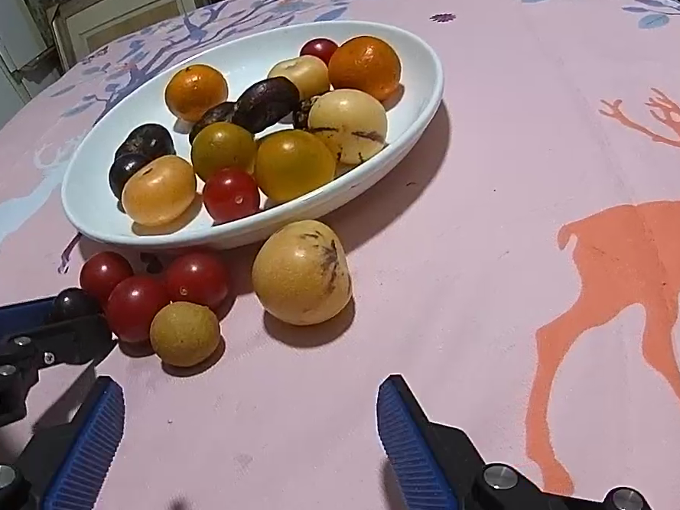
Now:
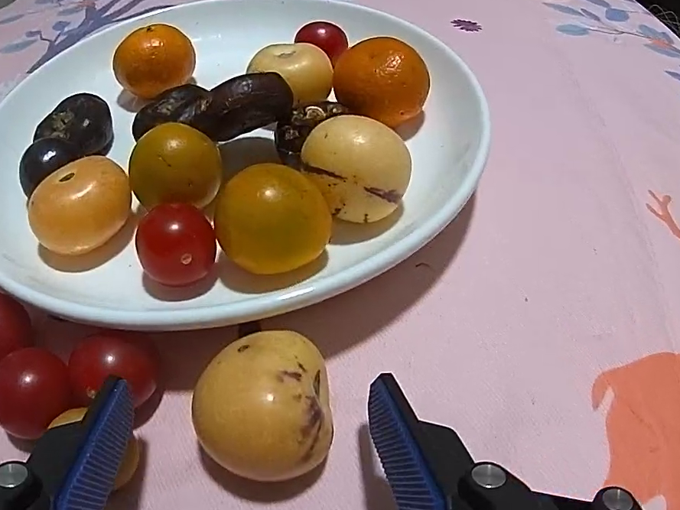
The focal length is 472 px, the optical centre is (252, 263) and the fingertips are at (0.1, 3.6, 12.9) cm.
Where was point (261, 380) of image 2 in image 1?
[290, 240]
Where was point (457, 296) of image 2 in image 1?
[439, 199]
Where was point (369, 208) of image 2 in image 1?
[360, 148]
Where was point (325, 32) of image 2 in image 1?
[321, 46]
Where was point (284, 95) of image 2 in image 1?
[291, 91]
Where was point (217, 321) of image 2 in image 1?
[263, 228]
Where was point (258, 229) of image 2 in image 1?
[283, 169]
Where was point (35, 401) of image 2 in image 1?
[142, 307]
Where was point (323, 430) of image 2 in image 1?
[340, 270]
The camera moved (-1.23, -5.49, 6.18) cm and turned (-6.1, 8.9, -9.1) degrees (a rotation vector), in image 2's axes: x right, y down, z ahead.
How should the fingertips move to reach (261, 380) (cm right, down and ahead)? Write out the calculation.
Match in image 1: (290, 240)
Lens distortion: small
Corrected for the turn = (290, 240) rotated by (6.1, -8.9, 9.1) degrees = (224, 190)
Parallax in y = 190 − 380 = -190 px
Pixels from centre = 190 − 263 = -73 px
Depth = (focal length × move down − pixels from centre × move ahead) ÷ parallax = (472 × (-5.49) − (-73) × 6.18) ÷ (-190) = (-2591.28 − (-451.14)) ÷ (-190) = -2140.14 ÷ (-190) = 11.3 cm
Right of the camera = (x − centre x) × depth ÷ focal length = (261 − 252) × 11.3 ÷ 472 = 0.2 cm
Down from the camera = (y − centre y) × depth ÷ focal length = (380 − 263) × 11.3 ÷ 472 = 2.8 cm
Offset = (right, down, depth) − fingertips = (0.2, 2.8, 11.3) − (0.1, 3.6, 12.9) = (0.1, -0.8, -1.6) cm
Would the fingertips close on that exact spot? maybe
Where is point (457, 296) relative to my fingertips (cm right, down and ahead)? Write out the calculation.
Match in image 1: (439, 199)
Lens distortion: large, but it has little effect on this depth
Corrected for the turn = (439, 199) rotated by (6.1, -8.9, 9.1) degrees = (372, 175)
Parallax in y = 175 − 296 = -121 px
Pixels from centre = 175 − 263 = -88 px
Depth = (focal length × move down − pixels from centre × move ahead) ÷ parallax = (472 × (-5.49) − (-88) × 6.18) ÷ (-121) = (-2591.28 − (-543.84)) ÷ (-121) = -2047.44 ÷ (-121) = 16.9 cm
Right of the camera ≈ 7.8 cm
Down from the camera ≈ 1.2 cm
Offset = (right, down, depth) − fingertips = (7.8, 1.2, 16.9) − (0.1, 3.6, 12.9) = (7.7, -2.4, 4.0) cm
Would the fingertips close on that exact spot? no
